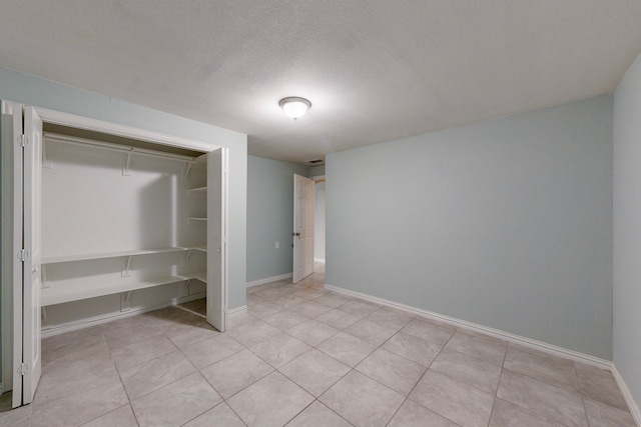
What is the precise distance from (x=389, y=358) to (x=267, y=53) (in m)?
2.80

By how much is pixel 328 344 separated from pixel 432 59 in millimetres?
2745

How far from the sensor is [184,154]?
3.77 m

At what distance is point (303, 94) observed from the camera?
230 cm

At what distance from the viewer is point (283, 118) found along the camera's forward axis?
2895 millimetres

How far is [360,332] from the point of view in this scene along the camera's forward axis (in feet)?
9.48

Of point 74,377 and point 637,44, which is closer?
point 637,44

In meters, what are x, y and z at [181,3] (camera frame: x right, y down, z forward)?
(-0.74, -1.13, 1.32)

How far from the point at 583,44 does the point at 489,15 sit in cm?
79

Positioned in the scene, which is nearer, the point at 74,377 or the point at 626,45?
the point at 626,45

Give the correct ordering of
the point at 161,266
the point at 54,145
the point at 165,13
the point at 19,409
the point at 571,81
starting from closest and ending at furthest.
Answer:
the point at 165,13 → the point at 19,409 → the point at 571,81 → the point at 54,145 → the point at 161,266

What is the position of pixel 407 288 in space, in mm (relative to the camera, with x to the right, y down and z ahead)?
(1253, 1087, 3547)

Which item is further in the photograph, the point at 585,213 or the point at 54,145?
the point at 54,145

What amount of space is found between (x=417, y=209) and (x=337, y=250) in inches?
63.2

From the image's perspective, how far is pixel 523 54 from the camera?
5.57 feet

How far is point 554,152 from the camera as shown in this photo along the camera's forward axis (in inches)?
97.0

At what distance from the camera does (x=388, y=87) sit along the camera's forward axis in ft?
7.08

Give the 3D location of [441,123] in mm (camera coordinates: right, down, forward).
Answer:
(1484, -1108, 3014)

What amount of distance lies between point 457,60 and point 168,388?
3.32 meters

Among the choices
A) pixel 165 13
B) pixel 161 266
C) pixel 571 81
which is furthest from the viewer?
pixel 161 266

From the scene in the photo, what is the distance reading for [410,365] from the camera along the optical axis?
2260 mm

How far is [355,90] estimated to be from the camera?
221cm

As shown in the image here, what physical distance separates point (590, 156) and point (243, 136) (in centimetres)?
386
